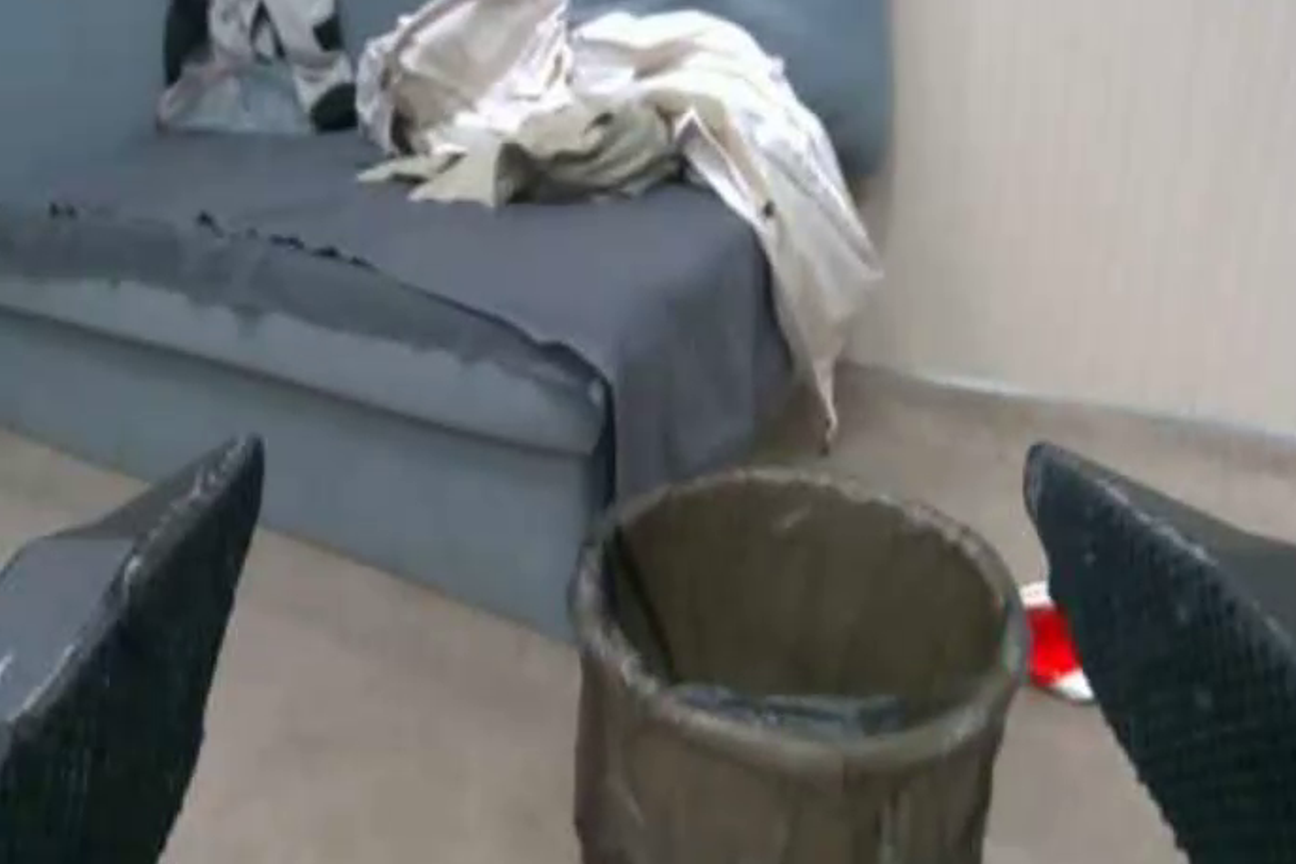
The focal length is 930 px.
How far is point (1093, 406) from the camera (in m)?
1.315
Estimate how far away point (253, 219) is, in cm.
110.7
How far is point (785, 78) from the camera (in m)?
1.249
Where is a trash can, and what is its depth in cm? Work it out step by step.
Location: (789, 742)
Opposite edges: (580, 708), (990, 783)
Apparent size = sqrt((990 - 580)^2 + (783 - 708)^2) = 417 px
True size ≈ 21.1 cm
Distance = focal length * true size / apparent size = 930 * 21.1 / 417 = 47.1 cm
